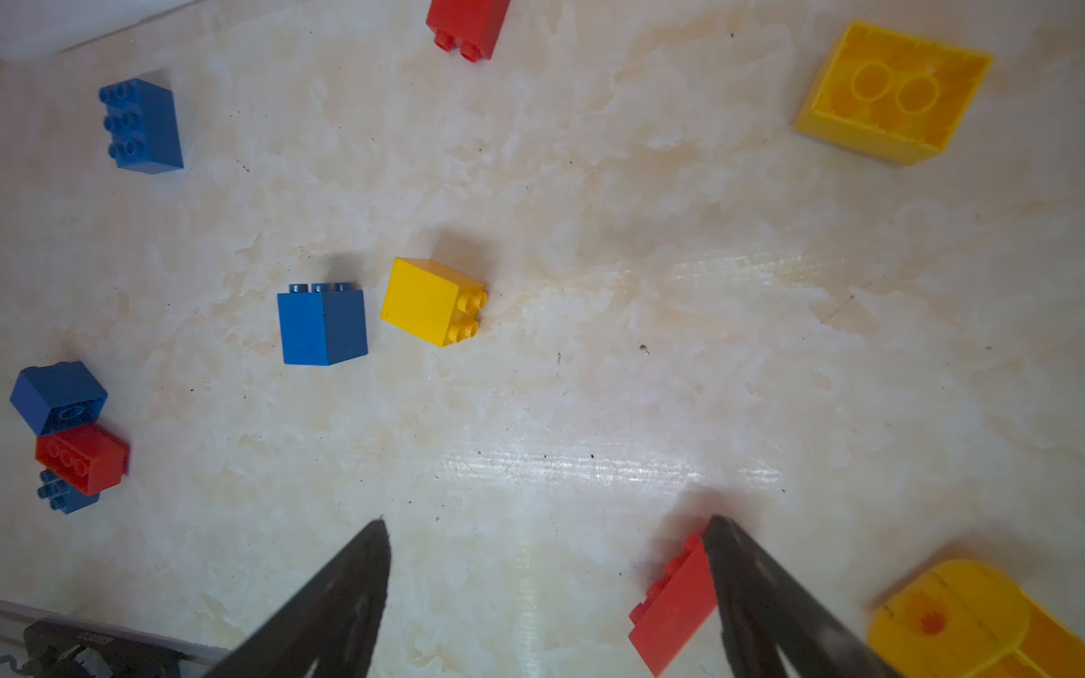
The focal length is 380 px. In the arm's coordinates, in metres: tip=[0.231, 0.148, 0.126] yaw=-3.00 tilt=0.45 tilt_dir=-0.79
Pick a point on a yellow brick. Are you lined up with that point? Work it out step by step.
Yellow brick: at (894, 88)
Going straight down, the gripper lands at: (602, 398)
Error right in the image ≈ 0.110 m
Error up in the image ≈ 0.127 m
Image right, in the arm's axes = (cos(yaw), sin(yaw)) = (cos(-3.00), sin(-3.00)) = (-0.990, -0.141)
Image up, in the arm's axes = (-sin(yaw), cos(yaw)) = (0.141, -0.990)
Move = error right × image right + error up × image up = 0.110 × (-0.990, -0.141) + 0.127 × (0.141, -0.990) = (-0.091, -0.141) m
Goal = tip + move = (0.231, 0.148) + (-0.091, -0.141) = (0.140, 0.007) m
Length of the move = √((-0.091)² + (-0.141)²) = 0.168 m
Lined up (within 0.02 m)? 0.168 ≥ 0.02, so no
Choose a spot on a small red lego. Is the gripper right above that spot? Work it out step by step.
Small red lego: at (668, 617)
Going straight down, the gripper lands at: (602, 398)
Error right in the image ≈ 0.036 m
Error up in the image ≈ -0.089 m
Image right, in the arm's axes = (cos(yaw), sin(yaw)) = (cos(-3.00), sin(-3.00)) = (-0.990, -0.141)
Image up, in the arm's axes = (-sin(yaw), cos(yaw)) = (0.141, -0.990)
Move = error right × image right + error up × image up = 0.036 × (-0.990, -0.141) + (-0.089) × (0.141, -0.990) = (-0.048, 0.083) m
Goal = tip + move = (0.231, 0.148) + (-0.048, 0.083) = (0.183, 0.231) m
Length of the move = √((-0.048)² + 0.083²) = 0.096 m
Lined up (within 0.02 m)? 0.096 ≥ 0.02, so no
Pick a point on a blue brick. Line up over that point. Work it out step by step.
Blue brick: at (141, 116)
Going straight down, the gripper lands at: (602, 398)
Error right in the image ≈ -0.295 m
Error up in the image ≈ 0.157 m
Image right, in the arm's axes = (cos(yaw), sin(yaw)) = (cos(-3.00), sin(-3.00)) = (-0.990, -0.141)
Image up, in the arm's axes = (-sin(yaw), cos(yaw)) = (0.141, -0.990)
Move = error right × image right + error up × image up = -0.295 × (-0.990, -0.141) + 0.157 × (0.141, -0.990) = (0.314, -0.114) m
Goal = tip + move = (0.231, 0.148) + (0.314, -0.114) = (0.545, 0.034) m
Length of the move = √(0.314² + (-0.114)²) = 0.334 m
Lined up to begin with (within 0.02 m)? 0.334 ≥ 0.02, so no
